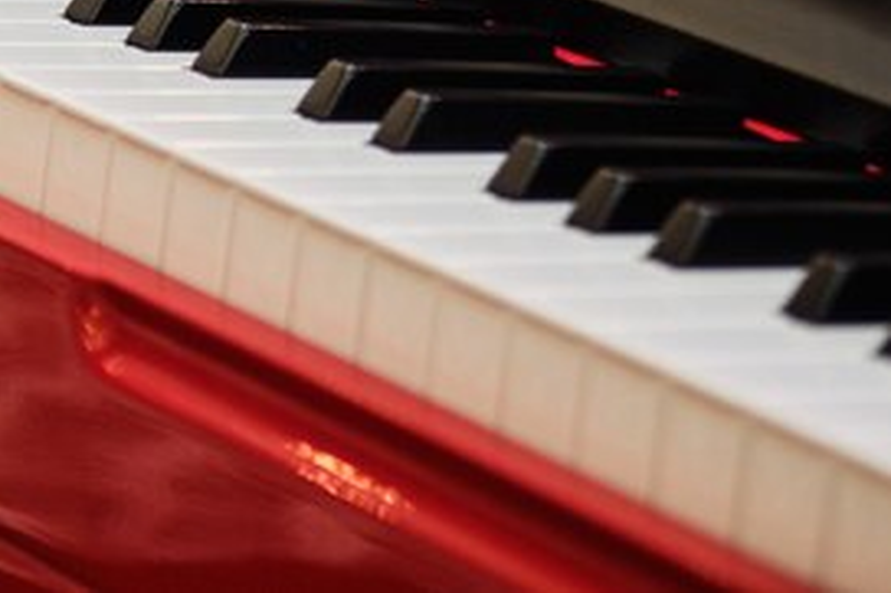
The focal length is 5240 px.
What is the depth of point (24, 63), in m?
0.90
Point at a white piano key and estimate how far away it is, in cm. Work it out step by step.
Location: (699, 460)
Edge pixels: (689, 391), (709, 532)
Apparent size = √((709 − 689)² + (532 − 391)²) = 142 px
Actual size ≈ 2.1 cm
Depth = focal length × actual size ÷ apparent size = 5240 × 2.1 ÷ 142 = 77.5 cm
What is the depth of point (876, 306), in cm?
81.4
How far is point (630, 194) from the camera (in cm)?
84.4
